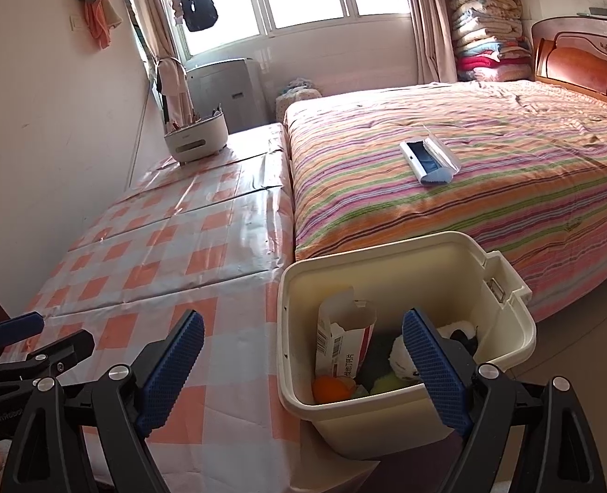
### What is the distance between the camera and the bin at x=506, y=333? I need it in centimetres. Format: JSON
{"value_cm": 21}

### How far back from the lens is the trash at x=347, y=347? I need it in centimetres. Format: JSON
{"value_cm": 30}

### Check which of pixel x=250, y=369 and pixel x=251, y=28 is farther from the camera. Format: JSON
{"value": "pixel x=251, y=28"}

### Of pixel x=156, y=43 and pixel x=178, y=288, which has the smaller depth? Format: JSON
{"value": "pixel x=178, y=288"}

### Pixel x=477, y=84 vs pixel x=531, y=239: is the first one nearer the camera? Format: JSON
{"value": false}

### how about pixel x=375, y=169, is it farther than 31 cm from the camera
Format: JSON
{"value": true}

